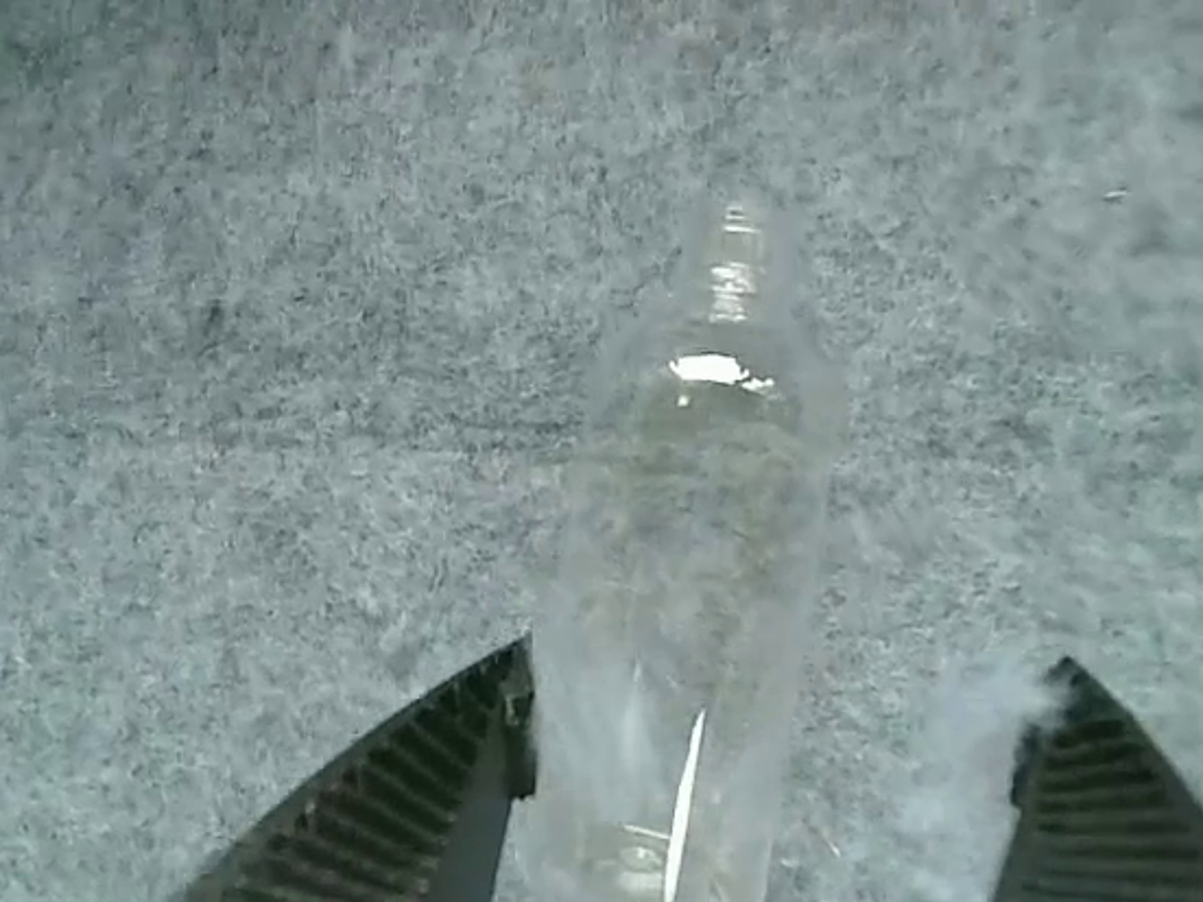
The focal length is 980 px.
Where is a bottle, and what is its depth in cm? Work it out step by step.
Location: (671, 623)
Edge pixels: (560, 542), (816, 585)
Size in the image = √((816 − 560)² + (585 − 542)²) = 260 px
Physical size ≈ 4.8 cm
Depth = focal length × physical size ÷ size in the image = 980 × 4.8 ÷ 260 = 18.1 cm
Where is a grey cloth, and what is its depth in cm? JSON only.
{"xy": [249, 289], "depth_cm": 20.5}
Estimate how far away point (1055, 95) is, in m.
0.17
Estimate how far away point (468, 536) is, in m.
0.19
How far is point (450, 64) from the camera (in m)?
0.20
